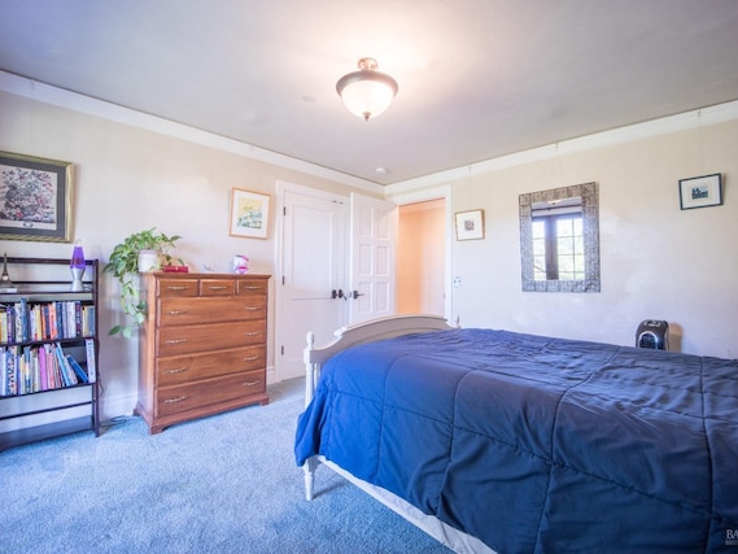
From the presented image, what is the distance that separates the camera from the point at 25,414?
220 centimetres

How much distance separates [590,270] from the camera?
3290mm

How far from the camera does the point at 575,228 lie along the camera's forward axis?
3.40 metres

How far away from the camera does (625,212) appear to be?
10.3 ft

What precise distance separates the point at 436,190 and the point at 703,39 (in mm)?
2619

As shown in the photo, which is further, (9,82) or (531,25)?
(9,82)

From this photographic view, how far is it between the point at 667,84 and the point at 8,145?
4484mm

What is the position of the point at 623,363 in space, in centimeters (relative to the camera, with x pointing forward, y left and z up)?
(173, -122, -42)

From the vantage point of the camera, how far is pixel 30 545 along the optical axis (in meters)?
1.40

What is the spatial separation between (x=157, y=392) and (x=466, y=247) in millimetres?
3358

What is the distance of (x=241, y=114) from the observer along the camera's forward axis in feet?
9.35

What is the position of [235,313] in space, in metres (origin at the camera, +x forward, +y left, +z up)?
(2.83, 1.10, -0.30)

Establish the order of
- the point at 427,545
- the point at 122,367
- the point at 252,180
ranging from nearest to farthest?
the point at 427,545, the point at 122,367, the point at 252,180

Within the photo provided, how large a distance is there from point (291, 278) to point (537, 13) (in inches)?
119

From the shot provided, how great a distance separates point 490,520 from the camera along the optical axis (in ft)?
3.70

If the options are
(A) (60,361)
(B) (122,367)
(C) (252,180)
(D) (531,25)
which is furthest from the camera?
(C) (252,180)

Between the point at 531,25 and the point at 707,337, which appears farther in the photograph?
the point at 707,337

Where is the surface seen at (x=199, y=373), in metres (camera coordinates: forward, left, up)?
(2.64, 1.31, -0.74)

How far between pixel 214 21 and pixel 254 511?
2500mm

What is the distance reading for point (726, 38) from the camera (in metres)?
1.99

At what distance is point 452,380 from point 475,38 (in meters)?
1.85

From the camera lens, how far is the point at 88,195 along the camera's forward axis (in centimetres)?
257

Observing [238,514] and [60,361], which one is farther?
[60,361]
